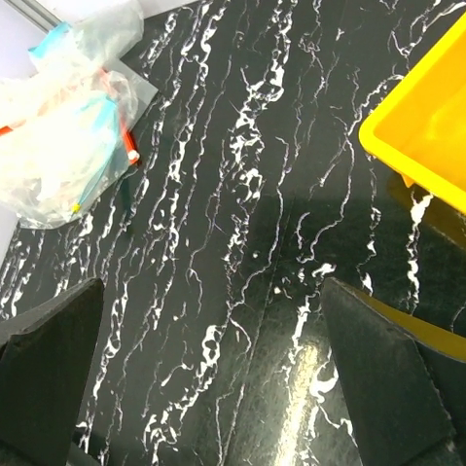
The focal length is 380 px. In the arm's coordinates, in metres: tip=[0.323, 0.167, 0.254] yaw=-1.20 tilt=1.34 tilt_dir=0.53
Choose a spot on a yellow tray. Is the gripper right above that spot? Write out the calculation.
Yellow tray: at (447, 128)
Spot straight below the gripper: (368, 350)
Offset right in the picture: about 0.103 m
Offset up in the picture: about 0.186 m
Picture right, in the arm's axes = (cos(yaw), sin(yaw)) = (cos(-1.20), sin(-1.20)) = (0.362, -0.932)
Picture up, in the arm's axes = (-sin(yaw), cos(yaw)) = (0.932, 0.362)
Move = offset right * picture right + offset up * picture up = 0.103 * (0.362, -0.932) + 0.186 * (0.932, 0.362) = (0.211, -0.029) m
Target = tip + move = (0.323, 0.167) + (0.211, -0.029) = (0.534, 0.138) m
Distance to move = sqrt(0.211^2 + (-0.029)^2) = 0.213 m
Lined up (within 0.02 m)? 0.213 >= 0.02, so no
